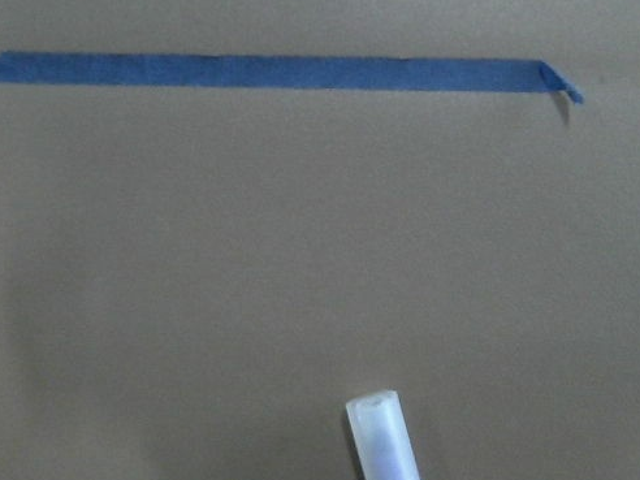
The actual distance between the spot at pixel (342,380) and the spot at pixel (625,81) is close to 0.125 meters.
Looking through the camera, the spot at pixel (463,69) is about 0.185 meters away.
The distance from the camera to the spot at pixel (541,359) is 0.182 meters.
In camera coordinates, the spot at pixel (625,81) has a depth of 0.182 meters.
Looking through the camera, the spot at pixel (554,377) is about 0.182 meters away.
The distance between the lens and the spot at pixel (342,380) is 0.184 meters.
From where the picture was taken, the spot at pixel (493,450) is about 0.182 meters away.
The picture puts the spot at pixel (83,422) at a depth of 0.188 meters.
